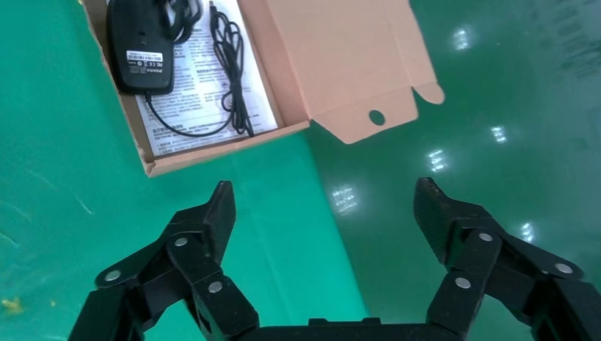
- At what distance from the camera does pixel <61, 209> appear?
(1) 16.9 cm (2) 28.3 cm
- 2
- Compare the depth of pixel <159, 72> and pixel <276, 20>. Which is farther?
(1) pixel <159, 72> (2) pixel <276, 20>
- 2
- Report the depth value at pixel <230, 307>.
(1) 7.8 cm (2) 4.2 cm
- 1
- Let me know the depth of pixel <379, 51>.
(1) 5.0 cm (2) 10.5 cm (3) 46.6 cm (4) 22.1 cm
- 3
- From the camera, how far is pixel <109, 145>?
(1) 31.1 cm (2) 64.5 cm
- 1
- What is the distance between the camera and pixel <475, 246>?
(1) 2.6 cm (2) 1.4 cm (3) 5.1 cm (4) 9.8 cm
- 4
